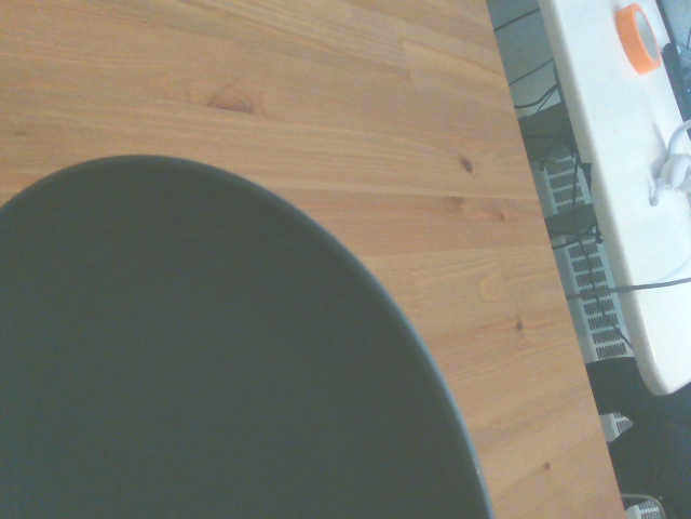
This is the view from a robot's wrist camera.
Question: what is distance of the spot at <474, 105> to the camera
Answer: 602 millimetres

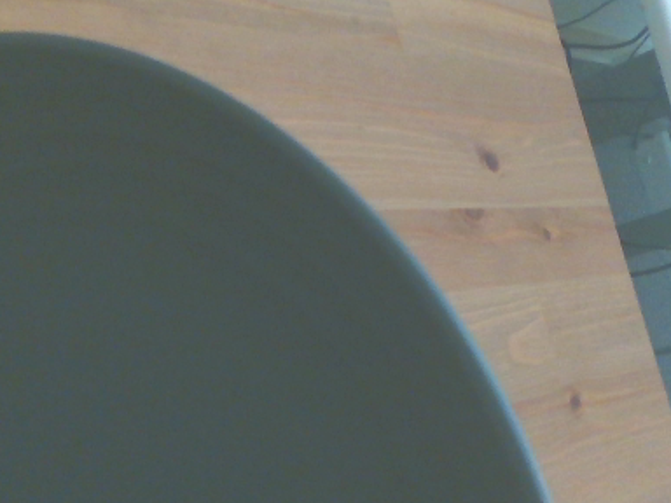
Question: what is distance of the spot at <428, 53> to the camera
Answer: 588 millimetres

